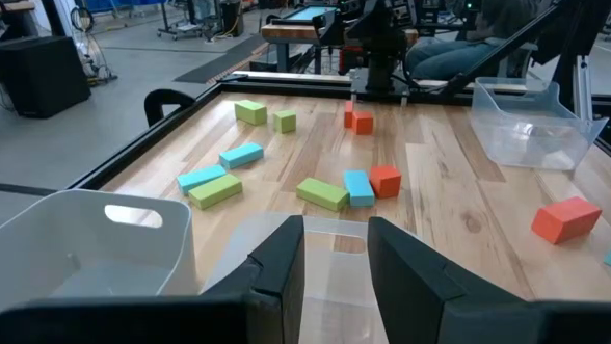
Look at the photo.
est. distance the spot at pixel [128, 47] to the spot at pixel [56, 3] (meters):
1.7
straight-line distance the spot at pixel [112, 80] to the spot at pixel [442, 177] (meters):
4.1
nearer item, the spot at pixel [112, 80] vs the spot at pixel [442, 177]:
spot at pixel [442, 177]
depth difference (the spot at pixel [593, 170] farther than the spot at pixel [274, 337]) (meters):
0.4
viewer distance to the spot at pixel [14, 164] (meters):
2.2
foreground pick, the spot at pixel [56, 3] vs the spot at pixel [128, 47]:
spot at pixel [56, 3]
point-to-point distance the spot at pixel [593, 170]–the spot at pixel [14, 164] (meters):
2.9
